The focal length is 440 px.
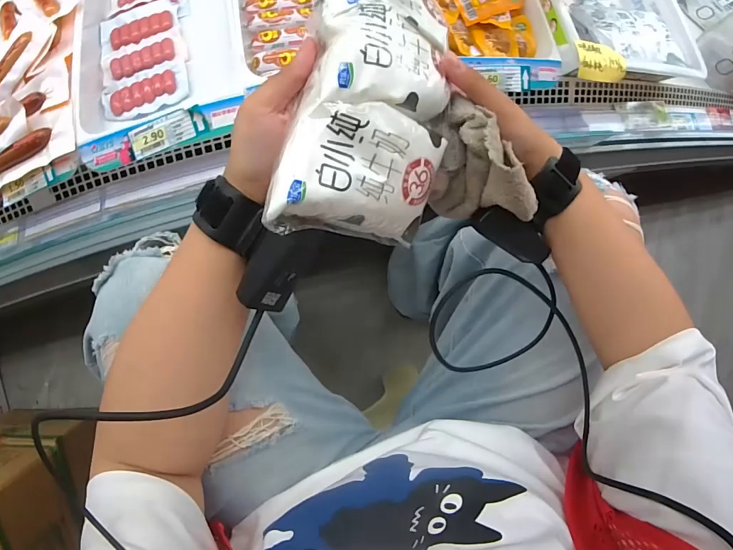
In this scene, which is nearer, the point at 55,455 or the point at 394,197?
the point at 394,197

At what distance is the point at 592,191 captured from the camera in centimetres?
31.5

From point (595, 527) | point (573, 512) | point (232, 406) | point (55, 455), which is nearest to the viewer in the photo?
point (595, 527)

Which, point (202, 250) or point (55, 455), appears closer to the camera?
point (202, 250)

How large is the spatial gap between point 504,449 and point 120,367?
1.077 ft

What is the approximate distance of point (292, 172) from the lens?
0.225 metres

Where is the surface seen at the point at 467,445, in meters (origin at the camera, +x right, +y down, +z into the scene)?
(0.089, 0.152, 0.360)

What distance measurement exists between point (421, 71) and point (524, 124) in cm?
9.6

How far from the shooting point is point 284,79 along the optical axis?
0.246 metres

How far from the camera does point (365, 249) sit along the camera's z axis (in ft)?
3.330

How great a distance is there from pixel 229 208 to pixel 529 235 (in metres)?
0.229

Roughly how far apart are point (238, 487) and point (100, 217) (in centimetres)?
36.7

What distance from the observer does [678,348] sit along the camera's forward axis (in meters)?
0.292

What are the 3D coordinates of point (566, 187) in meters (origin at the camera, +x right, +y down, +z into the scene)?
(0.155, -0.070, 0.310)

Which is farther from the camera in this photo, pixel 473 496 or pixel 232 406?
pixel 232 406

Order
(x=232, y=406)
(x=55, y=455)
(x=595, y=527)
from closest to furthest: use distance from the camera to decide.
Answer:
(x=595, y=527) < (x=232, y=406) < (x=55, y=455)

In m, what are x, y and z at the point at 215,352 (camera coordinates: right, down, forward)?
(-0.100, 0.050, 0.273)

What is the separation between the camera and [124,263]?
0.348m

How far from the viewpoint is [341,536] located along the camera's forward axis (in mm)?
254

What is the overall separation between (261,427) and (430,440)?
0.155m

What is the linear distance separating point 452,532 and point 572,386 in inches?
9.64

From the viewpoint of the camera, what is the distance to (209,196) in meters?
0.273

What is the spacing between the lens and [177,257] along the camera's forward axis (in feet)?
0.927
